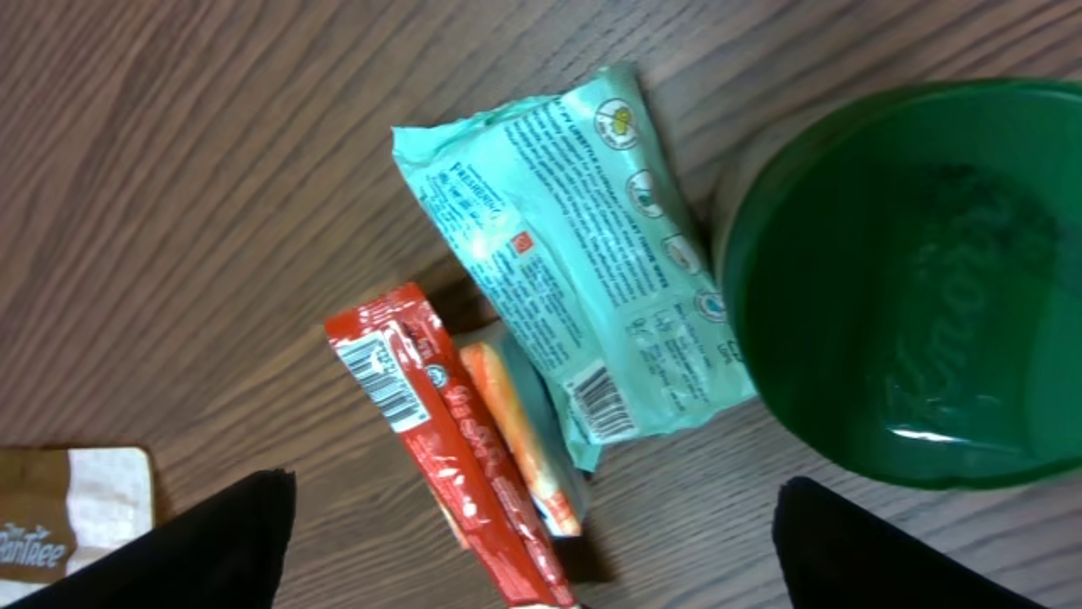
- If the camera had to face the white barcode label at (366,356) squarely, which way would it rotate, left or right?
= left
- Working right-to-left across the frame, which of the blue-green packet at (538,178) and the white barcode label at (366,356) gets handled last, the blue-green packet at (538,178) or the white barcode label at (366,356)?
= the white barcode label
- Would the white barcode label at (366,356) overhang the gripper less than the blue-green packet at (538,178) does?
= yes
